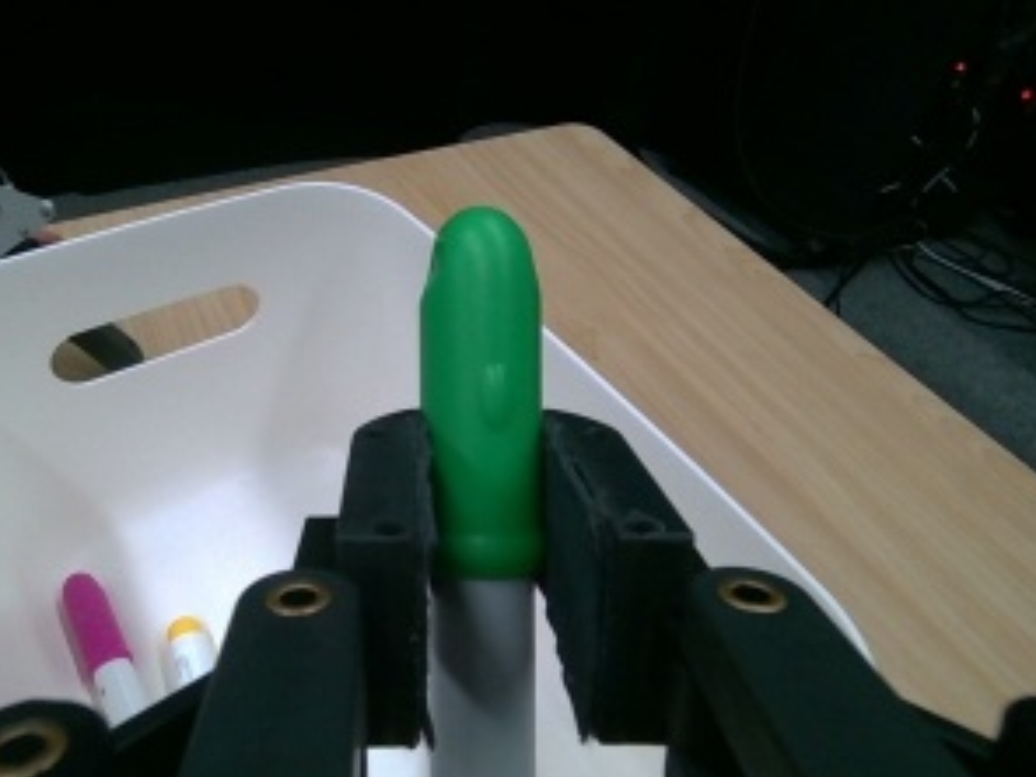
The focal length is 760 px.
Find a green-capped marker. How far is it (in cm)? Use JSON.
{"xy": [477, 302], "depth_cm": 10.0}
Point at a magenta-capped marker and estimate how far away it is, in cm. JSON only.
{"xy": [92, 628], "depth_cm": 29.6}
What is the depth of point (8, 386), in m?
0.270
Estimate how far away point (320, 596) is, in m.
0.070
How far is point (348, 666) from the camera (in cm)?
6.1
